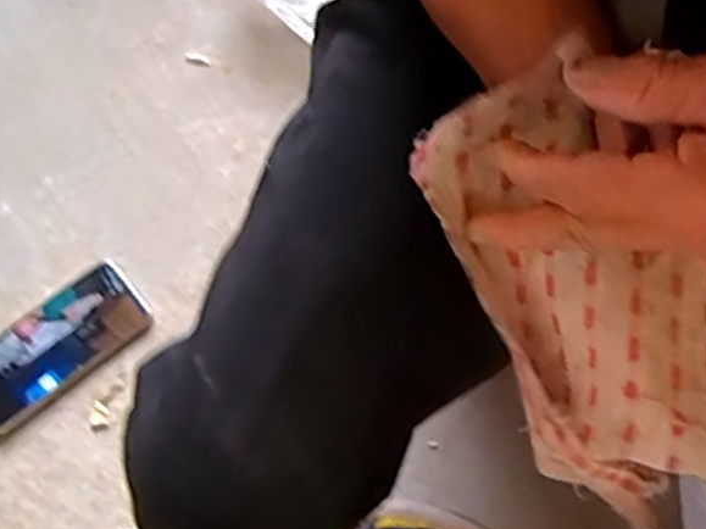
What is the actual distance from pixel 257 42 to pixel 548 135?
21.58 inches

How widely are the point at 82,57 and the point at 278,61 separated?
198 mm

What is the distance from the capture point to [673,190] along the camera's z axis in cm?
23.4

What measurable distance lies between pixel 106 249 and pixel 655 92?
61.6 centimetres

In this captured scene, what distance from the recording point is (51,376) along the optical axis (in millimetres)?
734

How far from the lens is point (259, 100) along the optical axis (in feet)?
2.594

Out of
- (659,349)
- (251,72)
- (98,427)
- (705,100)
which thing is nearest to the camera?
(705,100)

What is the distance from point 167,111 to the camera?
80.3 centimetres

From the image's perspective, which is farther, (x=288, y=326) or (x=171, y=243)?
(x=171, y=243)

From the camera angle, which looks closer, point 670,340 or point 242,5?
point 670,340

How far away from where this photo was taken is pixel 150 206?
773 mm

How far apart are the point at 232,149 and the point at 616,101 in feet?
1.867

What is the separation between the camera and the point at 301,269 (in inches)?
12.53

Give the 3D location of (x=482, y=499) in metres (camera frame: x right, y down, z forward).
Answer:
(0.109, 0.197, 0.657)

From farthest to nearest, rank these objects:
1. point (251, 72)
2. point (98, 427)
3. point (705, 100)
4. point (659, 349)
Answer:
point (251, 72), point (98, 427), point (659, 349), point (705, 100)

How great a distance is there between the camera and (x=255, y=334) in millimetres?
312

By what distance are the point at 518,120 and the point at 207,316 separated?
148mm

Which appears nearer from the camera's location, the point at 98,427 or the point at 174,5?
the point at 98,427

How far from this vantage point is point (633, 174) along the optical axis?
24.4cm

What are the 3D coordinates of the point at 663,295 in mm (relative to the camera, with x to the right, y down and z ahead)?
(124, 12, 304)

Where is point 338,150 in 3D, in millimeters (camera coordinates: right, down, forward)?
(-5, -47, 335)

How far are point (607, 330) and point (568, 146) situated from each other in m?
0.074

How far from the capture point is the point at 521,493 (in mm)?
657
